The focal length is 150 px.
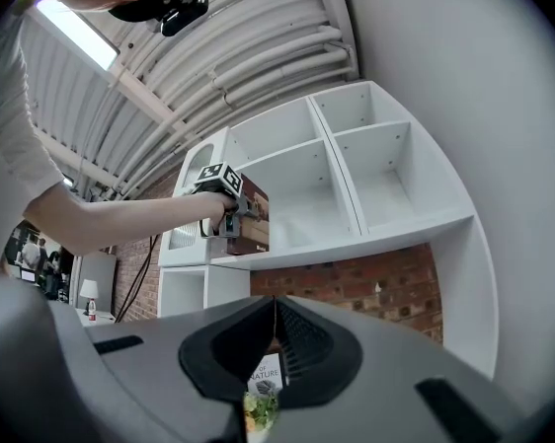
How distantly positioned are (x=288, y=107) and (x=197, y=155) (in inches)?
20.11

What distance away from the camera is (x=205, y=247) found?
1.334 feet

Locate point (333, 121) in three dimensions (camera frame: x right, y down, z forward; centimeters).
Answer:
(27.4, -48.6, 62.9)

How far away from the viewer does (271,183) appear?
22.92 inches

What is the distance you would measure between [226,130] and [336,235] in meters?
0.682

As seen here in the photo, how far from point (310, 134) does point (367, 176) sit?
0.360m

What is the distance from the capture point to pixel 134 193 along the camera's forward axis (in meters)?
1.969

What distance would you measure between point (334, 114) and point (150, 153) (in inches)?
91.72

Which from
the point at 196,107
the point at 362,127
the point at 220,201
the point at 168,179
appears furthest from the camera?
the point at 168,179

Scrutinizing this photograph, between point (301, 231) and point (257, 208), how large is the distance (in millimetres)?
223

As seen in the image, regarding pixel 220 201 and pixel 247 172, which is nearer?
pixel 220 201

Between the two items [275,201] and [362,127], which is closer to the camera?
[362,127]

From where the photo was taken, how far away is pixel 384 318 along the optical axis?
41.1 centimetres

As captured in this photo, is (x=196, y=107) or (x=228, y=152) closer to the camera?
(x=228, y=152)

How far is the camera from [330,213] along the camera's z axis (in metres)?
0.573

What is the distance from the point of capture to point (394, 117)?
390 mm

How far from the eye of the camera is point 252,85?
909mm

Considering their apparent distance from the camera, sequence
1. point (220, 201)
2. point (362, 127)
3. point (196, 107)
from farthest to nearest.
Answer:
point (196, 107) → point (362, 127) → point (220, 201)

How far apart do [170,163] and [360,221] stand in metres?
2.129

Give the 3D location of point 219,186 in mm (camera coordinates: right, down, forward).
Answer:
(-117, -70, 286)

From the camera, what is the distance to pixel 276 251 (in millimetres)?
345

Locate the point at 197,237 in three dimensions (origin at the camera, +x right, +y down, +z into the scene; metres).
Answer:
(-0.256, 0.050, 0.437)

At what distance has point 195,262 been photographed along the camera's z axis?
407 mm
